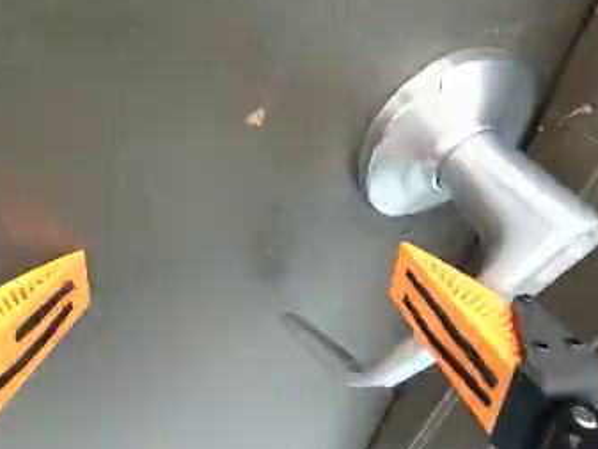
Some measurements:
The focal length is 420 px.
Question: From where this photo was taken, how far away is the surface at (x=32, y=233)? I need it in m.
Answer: 0.14 m.

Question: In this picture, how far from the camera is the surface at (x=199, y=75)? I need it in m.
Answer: 0.13 m.

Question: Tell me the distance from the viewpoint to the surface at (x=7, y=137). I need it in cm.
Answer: 11 cm.

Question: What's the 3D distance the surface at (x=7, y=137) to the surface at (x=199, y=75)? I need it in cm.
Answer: 6 cm.

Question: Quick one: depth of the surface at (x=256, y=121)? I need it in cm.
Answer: 15 cm.

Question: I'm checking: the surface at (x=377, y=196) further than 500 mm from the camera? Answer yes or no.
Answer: No.

